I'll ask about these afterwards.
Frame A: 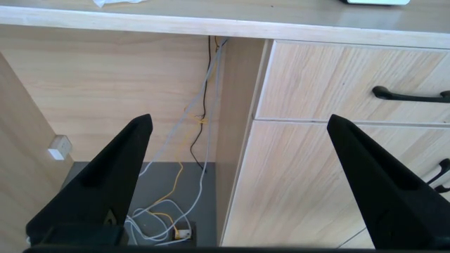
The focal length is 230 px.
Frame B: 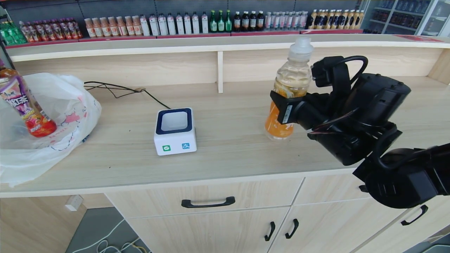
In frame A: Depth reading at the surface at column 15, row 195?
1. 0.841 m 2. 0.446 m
1

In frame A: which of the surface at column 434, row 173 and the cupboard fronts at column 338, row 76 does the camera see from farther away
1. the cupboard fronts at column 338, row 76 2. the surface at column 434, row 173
2

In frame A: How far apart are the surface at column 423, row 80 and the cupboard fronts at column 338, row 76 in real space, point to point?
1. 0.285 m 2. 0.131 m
2

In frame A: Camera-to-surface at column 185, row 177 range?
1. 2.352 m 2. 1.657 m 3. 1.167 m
3

